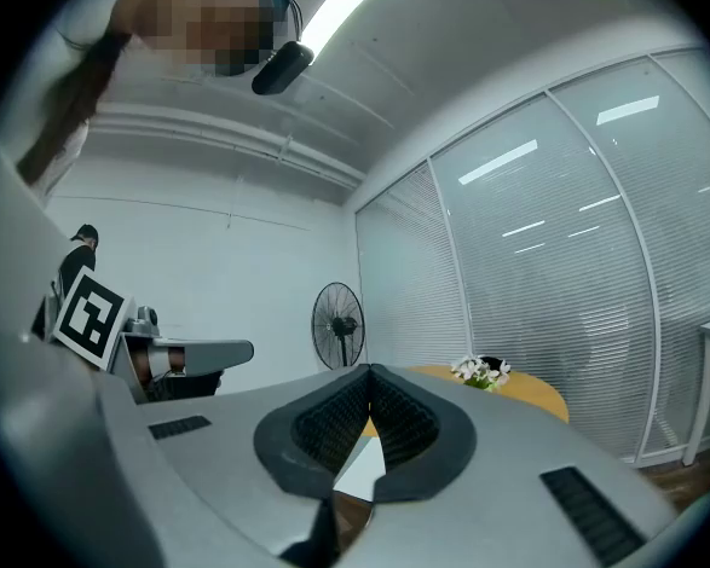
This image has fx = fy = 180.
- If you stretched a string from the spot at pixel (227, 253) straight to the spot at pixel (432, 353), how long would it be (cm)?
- 199.6cm.
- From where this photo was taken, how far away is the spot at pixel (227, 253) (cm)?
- 156.1cm.
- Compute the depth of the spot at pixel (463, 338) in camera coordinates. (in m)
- 1.069m.
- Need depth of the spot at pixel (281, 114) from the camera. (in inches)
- 70.8in.
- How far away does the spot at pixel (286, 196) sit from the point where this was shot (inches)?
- 78.9in.
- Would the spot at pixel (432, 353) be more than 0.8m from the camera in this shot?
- Yes.
